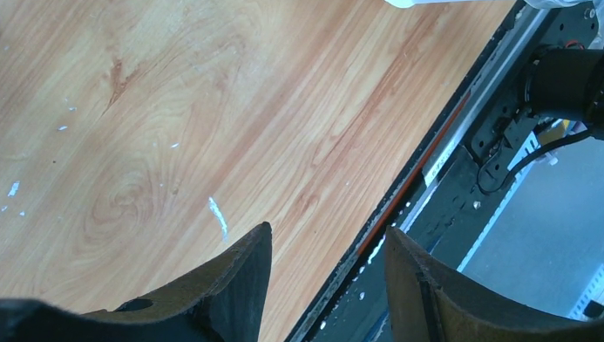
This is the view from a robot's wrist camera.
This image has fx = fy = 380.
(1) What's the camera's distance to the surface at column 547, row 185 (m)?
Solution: It's 0.429 meters away.
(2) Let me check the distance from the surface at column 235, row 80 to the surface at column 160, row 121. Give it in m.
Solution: 0.049 meters or so.
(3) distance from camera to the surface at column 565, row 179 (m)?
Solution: I'd estimate 0.443 meters.
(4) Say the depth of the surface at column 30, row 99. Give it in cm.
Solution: It's 19.1 centimeters away.
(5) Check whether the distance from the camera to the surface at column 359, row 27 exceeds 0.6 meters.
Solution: no
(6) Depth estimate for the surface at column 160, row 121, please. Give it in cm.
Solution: Depth: 22.0 centimeters.
